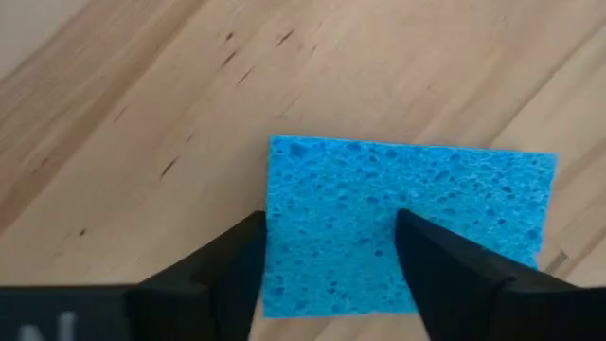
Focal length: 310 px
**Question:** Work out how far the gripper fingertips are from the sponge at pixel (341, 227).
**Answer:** It's 0.6 centimeters.

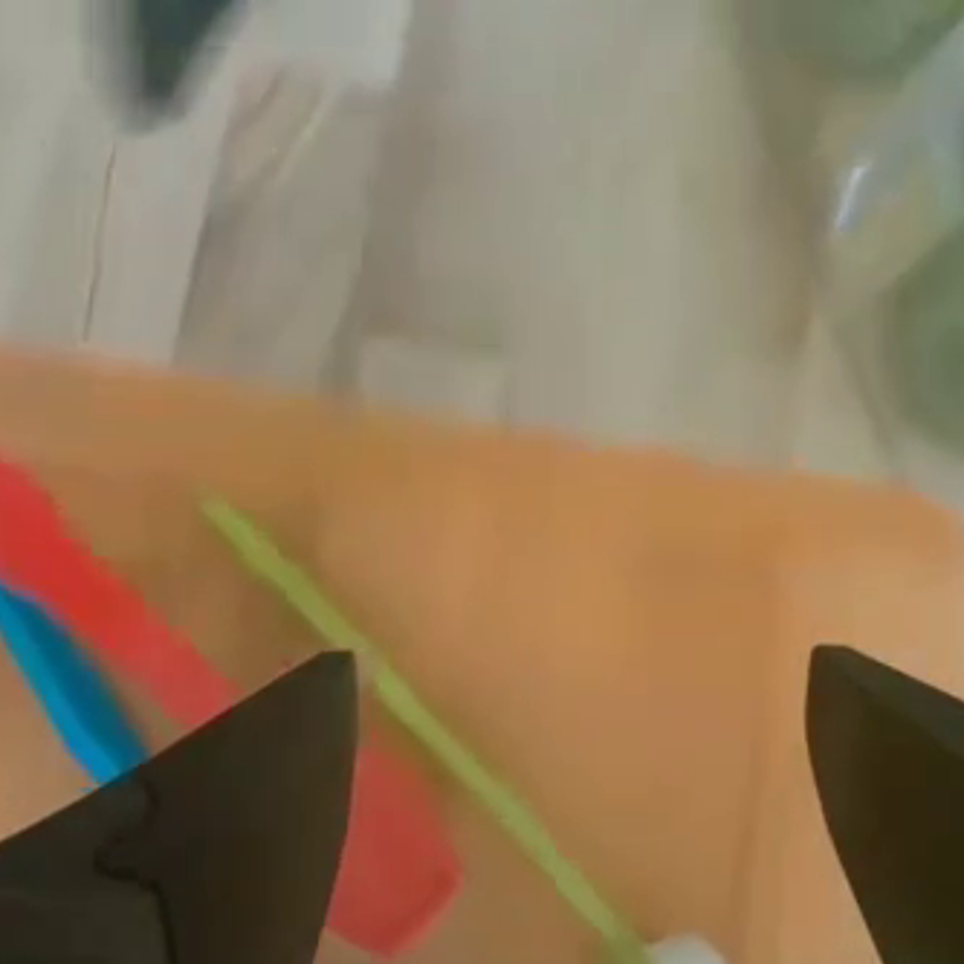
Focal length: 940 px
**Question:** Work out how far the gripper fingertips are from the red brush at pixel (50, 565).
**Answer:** It's 14.3 centimeters.

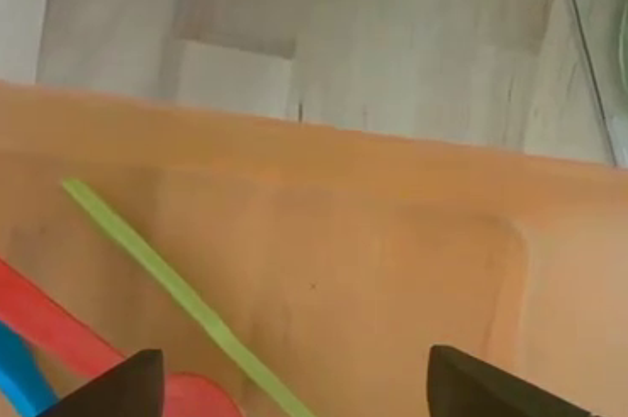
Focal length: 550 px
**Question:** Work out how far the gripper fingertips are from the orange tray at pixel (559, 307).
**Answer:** It's 15.3 centimeters.

